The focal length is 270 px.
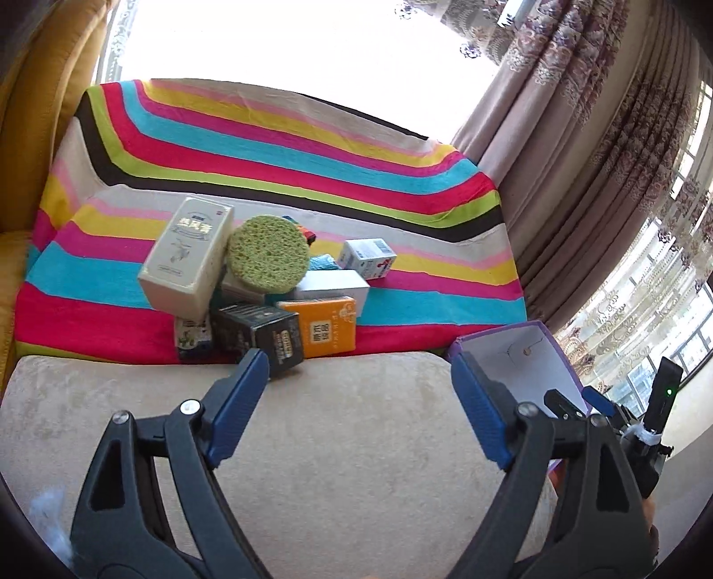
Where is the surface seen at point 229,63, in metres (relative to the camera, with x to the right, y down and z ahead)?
(-0.305, -0.500, 0.434)

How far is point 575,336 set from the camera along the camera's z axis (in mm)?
915

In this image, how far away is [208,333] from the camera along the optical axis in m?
0.192

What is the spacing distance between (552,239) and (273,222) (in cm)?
108.1

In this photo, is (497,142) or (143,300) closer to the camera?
(143,300)

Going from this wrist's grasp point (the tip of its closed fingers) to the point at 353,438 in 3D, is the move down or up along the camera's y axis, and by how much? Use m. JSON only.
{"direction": "down", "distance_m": 0.061}

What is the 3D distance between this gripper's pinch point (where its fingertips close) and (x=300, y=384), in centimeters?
6.7

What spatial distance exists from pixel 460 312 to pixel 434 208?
319 mm

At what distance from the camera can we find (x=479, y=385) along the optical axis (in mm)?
85

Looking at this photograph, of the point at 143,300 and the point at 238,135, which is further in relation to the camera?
the point at 238,135

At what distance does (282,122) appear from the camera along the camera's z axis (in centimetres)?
53.6

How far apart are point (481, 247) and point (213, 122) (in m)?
0.646

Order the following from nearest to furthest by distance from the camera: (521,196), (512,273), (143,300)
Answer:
1. (143,300)
2. (512,273)
3. (521,196)

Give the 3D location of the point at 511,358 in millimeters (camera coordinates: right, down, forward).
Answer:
(342, 181, 534)

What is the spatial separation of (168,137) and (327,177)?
354 mm

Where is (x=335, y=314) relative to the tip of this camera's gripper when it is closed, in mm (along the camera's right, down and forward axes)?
(-22, -2, 111)

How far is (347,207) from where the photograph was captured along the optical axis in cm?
50.7

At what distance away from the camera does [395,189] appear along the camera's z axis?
62.8 cm

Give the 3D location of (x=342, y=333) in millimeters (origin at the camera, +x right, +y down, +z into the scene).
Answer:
(-17, 51, 246)

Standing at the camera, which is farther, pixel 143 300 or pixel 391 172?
pixel 391 172

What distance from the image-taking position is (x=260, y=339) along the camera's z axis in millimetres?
158

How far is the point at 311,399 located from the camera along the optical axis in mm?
158

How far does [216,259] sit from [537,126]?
699 mm

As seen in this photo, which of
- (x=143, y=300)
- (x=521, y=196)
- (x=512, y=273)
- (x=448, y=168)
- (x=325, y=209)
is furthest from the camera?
(x=448, y=168)

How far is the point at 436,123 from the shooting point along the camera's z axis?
27.81 inches

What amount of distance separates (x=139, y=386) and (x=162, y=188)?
327mm

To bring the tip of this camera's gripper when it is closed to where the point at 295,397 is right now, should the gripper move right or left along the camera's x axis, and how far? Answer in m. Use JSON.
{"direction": "left", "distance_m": 0.040}
